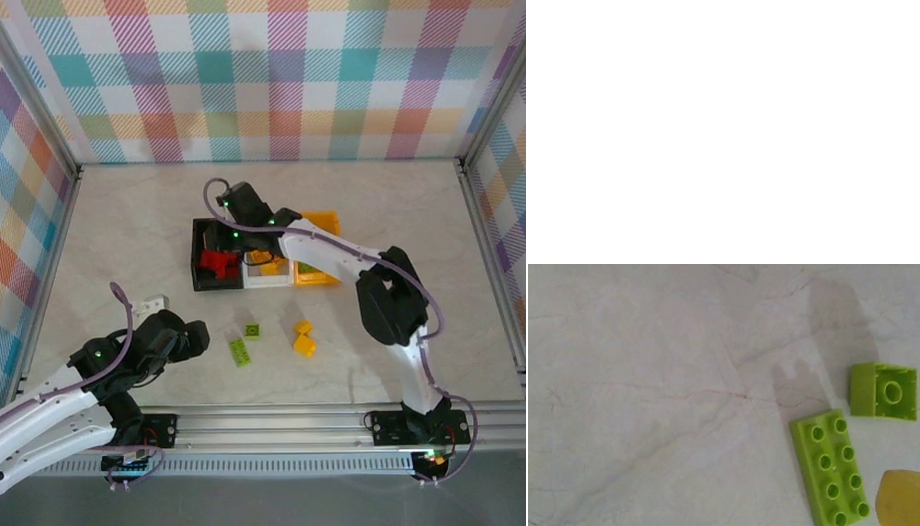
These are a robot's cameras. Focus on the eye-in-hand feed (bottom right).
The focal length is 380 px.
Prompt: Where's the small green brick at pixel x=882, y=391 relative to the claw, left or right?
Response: Right

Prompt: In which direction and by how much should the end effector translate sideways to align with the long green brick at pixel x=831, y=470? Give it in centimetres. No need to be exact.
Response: Right by 8 centimetres

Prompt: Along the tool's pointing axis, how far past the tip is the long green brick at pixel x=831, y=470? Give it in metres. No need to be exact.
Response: ~0.09 metres

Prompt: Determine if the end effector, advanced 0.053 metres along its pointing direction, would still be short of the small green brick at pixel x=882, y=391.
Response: Yes

